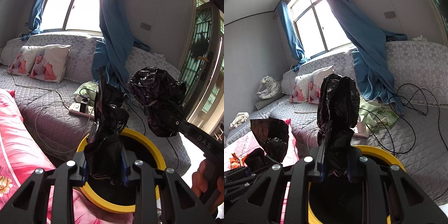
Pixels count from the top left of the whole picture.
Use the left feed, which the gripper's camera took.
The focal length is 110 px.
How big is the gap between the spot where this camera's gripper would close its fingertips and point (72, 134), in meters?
0.35

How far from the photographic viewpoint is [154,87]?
176 millimetres

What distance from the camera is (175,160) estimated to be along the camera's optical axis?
1.438 feet

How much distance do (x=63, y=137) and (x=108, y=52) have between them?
0.69 meters

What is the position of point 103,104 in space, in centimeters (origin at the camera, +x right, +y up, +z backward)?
(-0.9, 0.7, -10.4)

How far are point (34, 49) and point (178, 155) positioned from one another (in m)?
1.55

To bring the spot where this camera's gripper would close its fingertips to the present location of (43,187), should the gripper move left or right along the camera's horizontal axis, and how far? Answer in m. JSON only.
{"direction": "left", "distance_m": 0.035}

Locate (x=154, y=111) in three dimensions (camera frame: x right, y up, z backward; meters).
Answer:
(0.074, 0.002, -0.171)

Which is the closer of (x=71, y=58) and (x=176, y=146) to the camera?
(x=176, y=146)

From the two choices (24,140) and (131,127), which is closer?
(24,140)

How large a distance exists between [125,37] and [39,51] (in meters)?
0.85

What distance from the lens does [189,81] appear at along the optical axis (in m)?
0.92

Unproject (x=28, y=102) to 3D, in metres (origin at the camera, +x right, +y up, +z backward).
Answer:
(-0.483, 0.064, -0.475)

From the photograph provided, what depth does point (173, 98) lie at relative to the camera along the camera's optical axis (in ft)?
0.53

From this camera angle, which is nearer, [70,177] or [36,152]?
[70,177]

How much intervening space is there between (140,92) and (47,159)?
0.30 metres

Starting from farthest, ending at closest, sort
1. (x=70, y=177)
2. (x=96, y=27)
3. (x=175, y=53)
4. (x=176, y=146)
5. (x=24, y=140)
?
(x=96, y=27) → (x=175, y=53) → (x=176, y=146) → (x=24, y=140) → (x=70, y=177)

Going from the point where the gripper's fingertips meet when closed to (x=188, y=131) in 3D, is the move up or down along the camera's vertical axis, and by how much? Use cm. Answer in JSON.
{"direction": "up", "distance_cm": 1.9}

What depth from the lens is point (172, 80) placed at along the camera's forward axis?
164 millimetres

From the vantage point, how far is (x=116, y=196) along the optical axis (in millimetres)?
193

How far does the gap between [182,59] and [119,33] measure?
86.4cm

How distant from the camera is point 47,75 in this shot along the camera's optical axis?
0.77 m

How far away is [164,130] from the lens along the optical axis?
163mm

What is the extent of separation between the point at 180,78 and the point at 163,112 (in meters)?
1.31

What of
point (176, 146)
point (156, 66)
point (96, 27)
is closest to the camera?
point (176, 146)

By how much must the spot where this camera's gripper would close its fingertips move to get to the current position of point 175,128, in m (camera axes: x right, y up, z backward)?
(0.107, 0.017, -0.011)

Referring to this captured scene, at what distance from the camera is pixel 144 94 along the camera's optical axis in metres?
0.19
